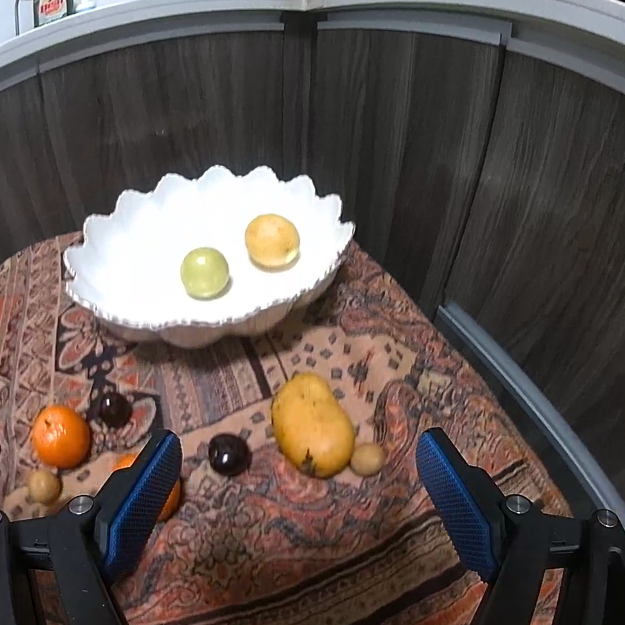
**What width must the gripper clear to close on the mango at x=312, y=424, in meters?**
I'd estimate 0.047 m.

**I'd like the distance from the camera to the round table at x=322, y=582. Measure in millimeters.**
Close to 170 mm.

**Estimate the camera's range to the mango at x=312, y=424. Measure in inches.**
Maybe 8.2 in.

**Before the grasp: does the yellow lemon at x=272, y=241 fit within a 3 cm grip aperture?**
no

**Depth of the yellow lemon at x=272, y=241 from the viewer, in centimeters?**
I'd estimate 32.5 cm.

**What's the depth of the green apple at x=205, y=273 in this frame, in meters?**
Close to 0.308 m.

